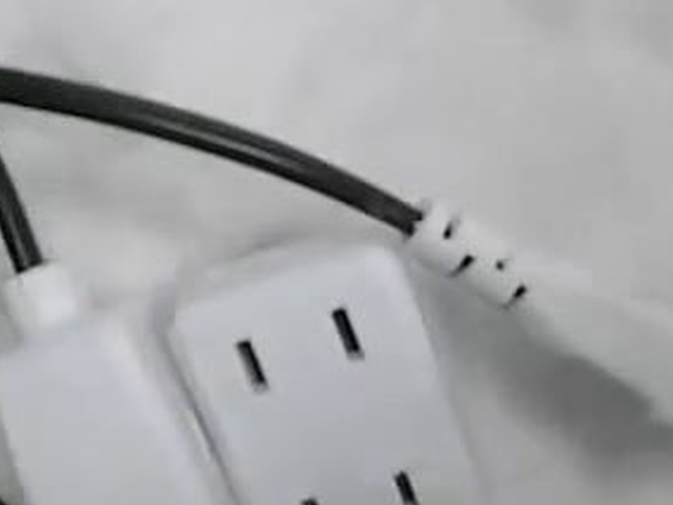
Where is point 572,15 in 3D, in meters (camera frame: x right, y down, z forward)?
(0.030, -0.030, 0.140)

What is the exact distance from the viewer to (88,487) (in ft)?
0.42

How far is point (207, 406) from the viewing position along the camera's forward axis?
133 mm

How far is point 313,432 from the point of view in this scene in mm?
133

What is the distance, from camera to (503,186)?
145mm

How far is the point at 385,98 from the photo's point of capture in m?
0.14

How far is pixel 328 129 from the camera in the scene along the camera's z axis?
0.14 metres

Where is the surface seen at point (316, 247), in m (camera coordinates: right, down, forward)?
(-0.003, -0.001, 0.137)

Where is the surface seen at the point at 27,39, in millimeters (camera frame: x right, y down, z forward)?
(-40, -27, 145)

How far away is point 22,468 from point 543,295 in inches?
2.68

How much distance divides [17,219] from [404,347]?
54mm

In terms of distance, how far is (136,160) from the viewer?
0.15m

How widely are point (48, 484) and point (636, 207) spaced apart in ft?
0.28

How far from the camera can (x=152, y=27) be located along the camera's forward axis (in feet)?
0.47

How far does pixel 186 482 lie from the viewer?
130mm

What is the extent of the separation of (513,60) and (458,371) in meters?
0.04

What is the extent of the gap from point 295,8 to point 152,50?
0.064 feet

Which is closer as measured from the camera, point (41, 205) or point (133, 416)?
point (133, 416)

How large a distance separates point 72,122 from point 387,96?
4.2cm
